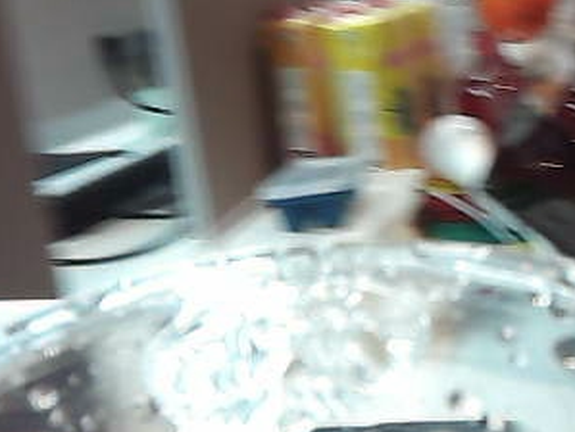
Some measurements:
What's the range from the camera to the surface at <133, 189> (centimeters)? Approx. 128.6 centimeters.
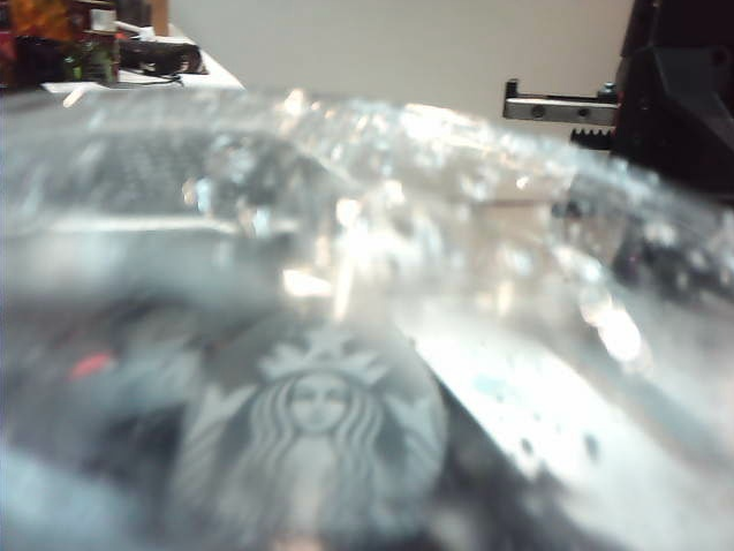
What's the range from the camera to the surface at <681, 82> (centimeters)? Approx. 20.7 centimeters.
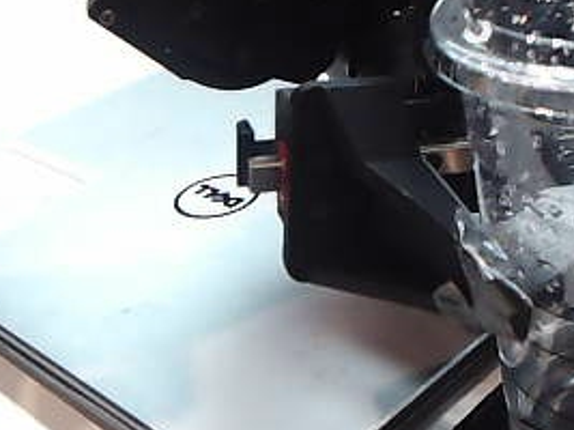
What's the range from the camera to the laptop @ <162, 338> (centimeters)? Approx. 36.1 centimeters.
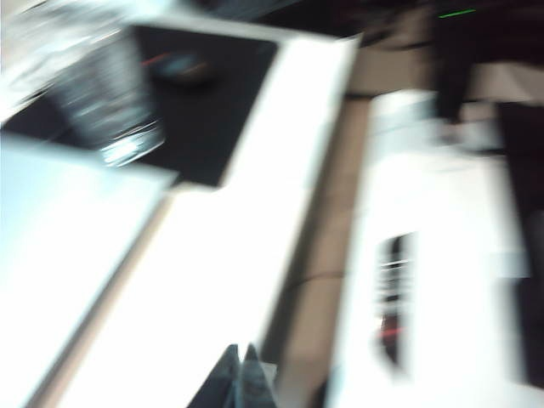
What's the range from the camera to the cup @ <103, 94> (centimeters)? Approx. 36.1 centimeters.
